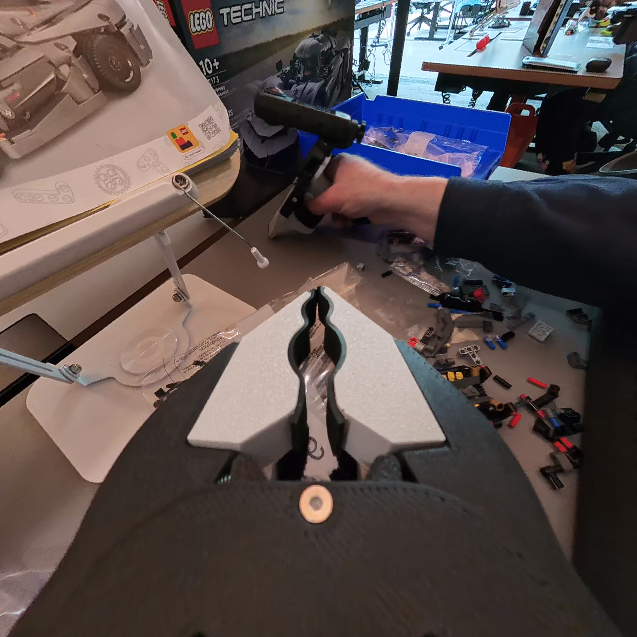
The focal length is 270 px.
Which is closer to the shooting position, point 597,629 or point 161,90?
point 597,629

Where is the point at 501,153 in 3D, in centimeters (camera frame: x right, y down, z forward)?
(31.4, -28.4, 45.8)

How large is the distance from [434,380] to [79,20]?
29.8cm

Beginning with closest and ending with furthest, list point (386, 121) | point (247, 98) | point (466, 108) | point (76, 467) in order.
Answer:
point (76, 467) → point (247, 98) → point (466, 108) → point (386, 121)

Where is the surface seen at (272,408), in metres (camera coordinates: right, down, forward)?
(-0.012, 0.024, 0.071)

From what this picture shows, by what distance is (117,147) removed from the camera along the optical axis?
0.587ft

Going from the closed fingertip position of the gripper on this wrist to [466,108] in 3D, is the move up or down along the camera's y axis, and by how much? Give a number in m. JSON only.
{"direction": "up", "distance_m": 0.342}

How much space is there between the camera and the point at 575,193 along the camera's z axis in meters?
0.243

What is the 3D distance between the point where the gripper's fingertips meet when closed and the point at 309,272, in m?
0.238

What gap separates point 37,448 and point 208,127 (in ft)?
1.093

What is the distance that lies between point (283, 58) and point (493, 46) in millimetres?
1679

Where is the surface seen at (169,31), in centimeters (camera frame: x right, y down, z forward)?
(-10.2, -19.7, 18.4)

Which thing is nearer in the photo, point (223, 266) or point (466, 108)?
point (223, 266)

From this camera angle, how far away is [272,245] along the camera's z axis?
42.5 centimetres

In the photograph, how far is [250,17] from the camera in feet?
1.117

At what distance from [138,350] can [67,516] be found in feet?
0.504

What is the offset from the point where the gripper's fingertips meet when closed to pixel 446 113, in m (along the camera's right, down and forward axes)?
(0.227, -0.349, 0.324)

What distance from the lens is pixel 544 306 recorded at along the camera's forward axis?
1.070ft

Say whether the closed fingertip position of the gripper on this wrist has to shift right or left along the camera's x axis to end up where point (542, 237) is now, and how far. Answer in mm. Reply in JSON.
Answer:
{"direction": "right", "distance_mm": 211}

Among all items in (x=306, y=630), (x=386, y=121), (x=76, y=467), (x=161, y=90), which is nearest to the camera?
(x=306, y=630)

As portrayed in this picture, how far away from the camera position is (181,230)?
0.462 metres

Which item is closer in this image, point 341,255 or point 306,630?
point 306,630

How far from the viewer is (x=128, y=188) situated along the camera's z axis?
0.180 m

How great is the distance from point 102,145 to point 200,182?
0.063m

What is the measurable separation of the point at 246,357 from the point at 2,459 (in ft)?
1.124

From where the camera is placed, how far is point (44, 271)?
160 mm

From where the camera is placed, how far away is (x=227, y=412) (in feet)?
0.231
